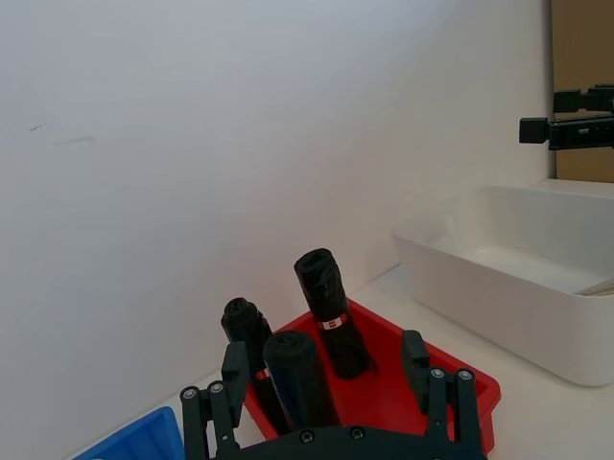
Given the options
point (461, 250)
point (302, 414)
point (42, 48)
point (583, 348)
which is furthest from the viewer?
point (461, 250)

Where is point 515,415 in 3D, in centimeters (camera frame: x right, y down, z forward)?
(19.6, 18.1, 35.4)

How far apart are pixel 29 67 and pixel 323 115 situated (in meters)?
0.35

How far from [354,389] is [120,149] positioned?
0.39 m

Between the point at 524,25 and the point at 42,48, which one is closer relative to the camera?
the point at 42,48

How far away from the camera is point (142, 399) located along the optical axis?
1.614 ft

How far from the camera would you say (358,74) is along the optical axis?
56.6cm

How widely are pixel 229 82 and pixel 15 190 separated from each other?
0.27 m

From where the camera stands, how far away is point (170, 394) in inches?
20.08

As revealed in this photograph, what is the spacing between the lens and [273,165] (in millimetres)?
526

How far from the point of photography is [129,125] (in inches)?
17.06

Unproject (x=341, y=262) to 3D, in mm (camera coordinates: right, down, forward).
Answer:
(52, 60, 611)

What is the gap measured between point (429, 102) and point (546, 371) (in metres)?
0.45

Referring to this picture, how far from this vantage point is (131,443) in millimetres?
373

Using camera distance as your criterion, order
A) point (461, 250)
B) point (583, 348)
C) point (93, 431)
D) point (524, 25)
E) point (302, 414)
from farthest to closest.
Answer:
point (524, 25), point (461, 250), point (93, 431), point (583, 348), point (302, 414)

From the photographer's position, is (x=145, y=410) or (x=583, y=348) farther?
(x=145, y=410)

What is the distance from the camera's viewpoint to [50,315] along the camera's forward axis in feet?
1.39

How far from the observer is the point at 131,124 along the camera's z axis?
434 millimetres

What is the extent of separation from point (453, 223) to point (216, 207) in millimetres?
365

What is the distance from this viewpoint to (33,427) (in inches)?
17.06

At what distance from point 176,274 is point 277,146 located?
21.9 centimetres

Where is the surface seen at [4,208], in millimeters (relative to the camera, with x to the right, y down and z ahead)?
(-316, -17, 389)

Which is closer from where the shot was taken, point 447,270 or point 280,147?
point 447,270
